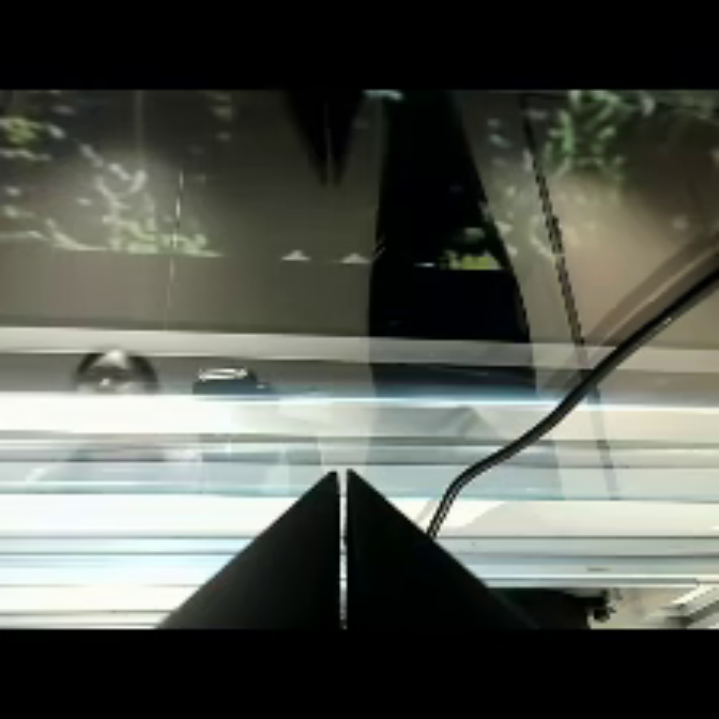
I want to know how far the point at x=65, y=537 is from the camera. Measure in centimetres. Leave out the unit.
51.9
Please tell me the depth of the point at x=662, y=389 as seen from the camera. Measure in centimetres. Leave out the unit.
45.0
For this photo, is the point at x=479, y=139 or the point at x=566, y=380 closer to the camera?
point at x=479, y=139
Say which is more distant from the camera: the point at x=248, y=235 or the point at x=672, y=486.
point at x=672, y=486
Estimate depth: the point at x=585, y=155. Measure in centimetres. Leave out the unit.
29.9
